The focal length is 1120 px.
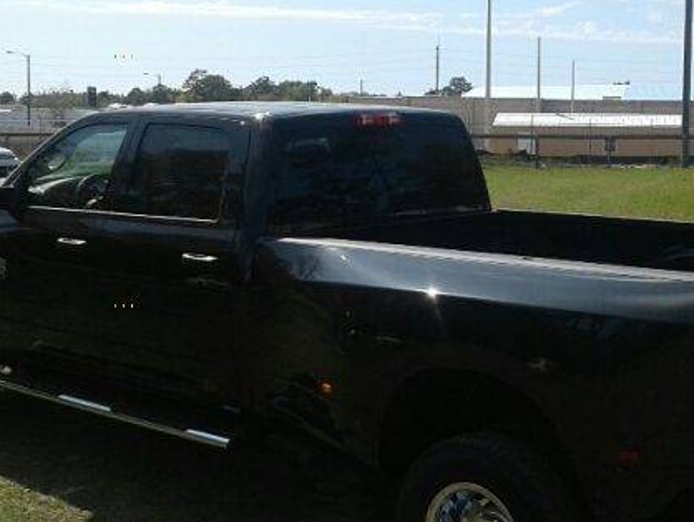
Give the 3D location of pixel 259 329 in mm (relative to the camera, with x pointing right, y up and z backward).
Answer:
(-356, -283, -4704)

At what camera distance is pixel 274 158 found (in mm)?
4925

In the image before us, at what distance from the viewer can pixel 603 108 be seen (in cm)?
7328

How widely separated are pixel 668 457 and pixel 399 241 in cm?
205

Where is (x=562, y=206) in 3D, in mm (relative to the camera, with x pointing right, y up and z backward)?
(3990, 1000, -20595)

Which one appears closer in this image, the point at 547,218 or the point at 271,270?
the point at 271,270

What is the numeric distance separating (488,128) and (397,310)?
58.0 metres

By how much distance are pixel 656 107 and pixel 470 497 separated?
2781 inches

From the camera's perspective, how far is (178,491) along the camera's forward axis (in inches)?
219

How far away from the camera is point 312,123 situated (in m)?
5.13

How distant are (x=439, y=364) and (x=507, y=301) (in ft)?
1.24

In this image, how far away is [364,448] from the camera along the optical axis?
14.3 ft

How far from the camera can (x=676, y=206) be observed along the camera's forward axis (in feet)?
67.0

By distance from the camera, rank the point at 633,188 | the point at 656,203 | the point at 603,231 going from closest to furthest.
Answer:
the point at 603,231 < the point at 656,203 < the point at 633,188

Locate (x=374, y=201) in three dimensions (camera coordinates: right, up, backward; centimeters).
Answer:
(13, 28, -534)

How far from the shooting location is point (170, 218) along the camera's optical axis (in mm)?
5197

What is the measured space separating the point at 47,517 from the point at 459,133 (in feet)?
8.98

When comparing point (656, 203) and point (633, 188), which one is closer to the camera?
point (656, 203)

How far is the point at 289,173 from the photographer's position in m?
4.98

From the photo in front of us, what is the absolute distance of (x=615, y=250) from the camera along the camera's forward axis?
216 inches

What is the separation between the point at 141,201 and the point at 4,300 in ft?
3.87

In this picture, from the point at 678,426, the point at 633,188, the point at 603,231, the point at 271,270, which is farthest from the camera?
the point at 633,188

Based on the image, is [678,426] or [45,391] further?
[45,391]
